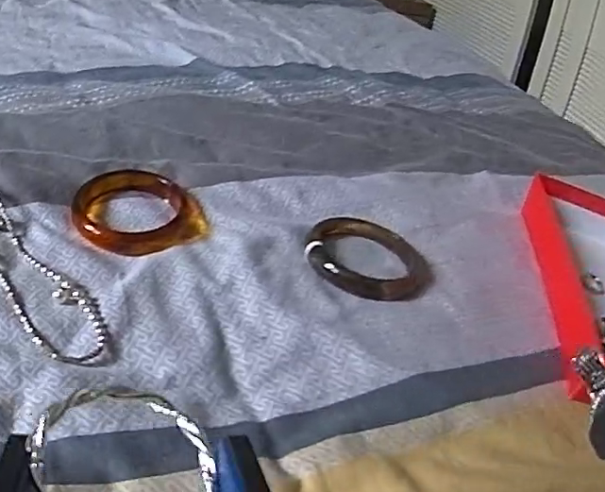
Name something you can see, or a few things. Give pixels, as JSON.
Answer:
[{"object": "silver necklace", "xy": [2, 227]}, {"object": "dark brown bangle", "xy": [362, 287]}, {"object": "amber bangle", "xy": [140, 240]}, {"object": "twisted silver bangle", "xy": [204, 454]}]

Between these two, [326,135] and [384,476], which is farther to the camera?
[326,135]

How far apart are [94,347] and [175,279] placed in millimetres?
66

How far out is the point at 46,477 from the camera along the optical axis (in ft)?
0.648

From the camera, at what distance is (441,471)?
255 millimetres

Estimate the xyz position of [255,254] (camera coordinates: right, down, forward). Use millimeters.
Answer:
(-28, 5, 343)

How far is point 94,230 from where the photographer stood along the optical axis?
32.4 centimetres

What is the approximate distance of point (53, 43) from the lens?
0.596 metres

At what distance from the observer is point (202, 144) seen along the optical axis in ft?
1.449

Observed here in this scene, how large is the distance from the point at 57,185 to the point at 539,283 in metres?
0.345

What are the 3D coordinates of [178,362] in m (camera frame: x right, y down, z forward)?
(-0.059, 0.056, 0.270)

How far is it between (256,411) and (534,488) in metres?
0.148

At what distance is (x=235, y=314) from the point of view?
0.305 meters

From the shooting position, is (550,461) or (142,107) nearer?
(550,461)

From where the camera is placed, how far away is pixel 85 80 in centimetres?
51.3

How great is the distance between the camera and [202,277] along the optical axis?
31.8 cm

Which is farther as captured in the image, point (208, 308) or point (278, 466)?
point (208, 308)

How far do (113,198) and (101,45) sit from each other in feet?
1.078
